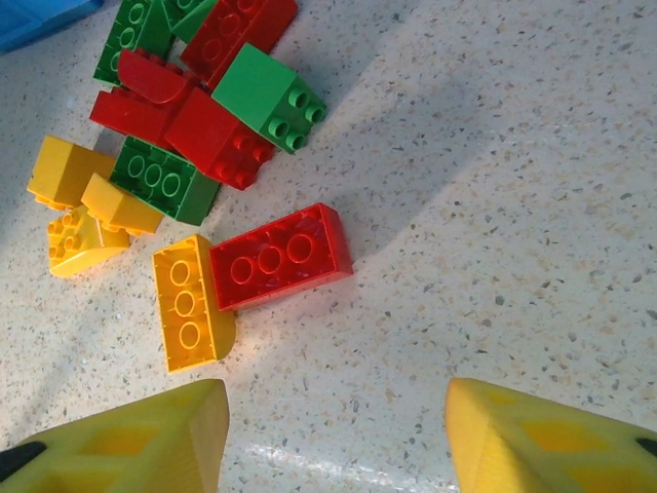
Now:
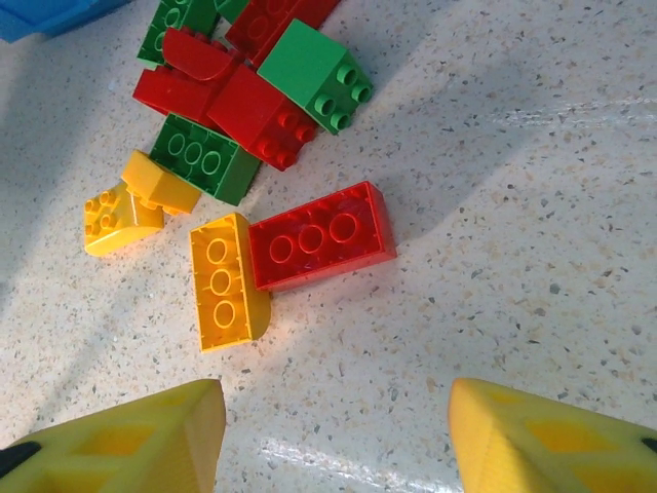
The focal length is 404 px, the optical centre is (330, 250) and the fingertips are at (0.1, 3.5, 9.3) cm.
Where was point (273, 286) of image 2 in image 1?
[236, 306]
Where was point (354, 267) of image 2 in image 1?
[314, 285]
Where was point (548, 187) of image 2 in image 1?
[491, 203]
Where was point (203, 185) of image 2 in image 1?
[164, 207]
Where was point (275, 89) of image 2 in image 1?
[230, 113]
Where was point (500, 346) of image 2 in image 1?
[452, 356]
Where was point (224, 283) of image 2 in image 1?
[188, 305]
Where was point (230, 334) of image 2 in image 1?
[196, 354]
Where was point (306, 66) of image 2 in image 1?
[258, 90]
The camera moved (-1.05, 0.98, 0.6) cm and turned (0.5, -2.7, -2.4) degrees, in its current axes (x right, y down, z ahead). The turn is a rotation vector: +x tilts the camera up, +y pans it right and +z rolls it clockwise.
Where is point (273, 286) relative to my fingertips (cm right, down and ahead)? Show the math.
Same point in image 1: (236, 306)
Lens distortion: small
Without the rotation = (236, 306) rotated by (-0.5, 2.7, 2.4) degrees = (253, 305)
Parallax in x = 253 - 273 = -20 px
Pixels from centre = 253 - 330 = -77 px
Depth = (focal length * move right - pixels from centre * move ahead) / parallax = (404 * (-1.05) - (-77) * 0.6) / (-20) = (-424.2 - (-46.2)) / (-20) = -378 / (-20) = 18.9 cm
Right of the camera = (x - centre x) * depth / focal length = (273 - 330) * 18.9 / 404 = -2.7 cm
Down from the camera = (y - centre y) * depth / focal length = (286 - 250) * 18.9 / 404 = 1.7 cm
From the fingertips = (right, down, depth) - fingertips = (-2.7, 1.7, 18.9) - (0.1, 3.5, 9.3) = (-2.8, -1.8, 9.6) cm
Is that point where the fingertips would close? no
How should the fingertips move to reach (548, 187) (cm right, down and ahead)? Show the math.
Same point in image 1: (491, 203)
Lens distortion: small
Without the rotation = (491, 203) rotated by (-0.5, 2.7, 2.4) degrees = (515, 213)
Parallax in x = 515 - 548 = -33 px
Pixels from centre = 515 - 330 = 185 px
Depth = (focal length * move right - pixels from centre * move ahead) / parallax = (404 * (-1.05) - 185 * 0.6) / (-33) = (-424.2 - 111) / (-33) = -535.2 / (-33) = 16.2 cm
Right of the camera ≈ 8.9 cm
Down from the camera ≈ -2.6 cm
From the fingertips = (right, down, depth) - fingertips = (8.9, -2.6, 16.2) - (0.1, 3.5, 9.3) = (8.8, -6.1, 6.9) cm
Is that point where the fingertips would close? no
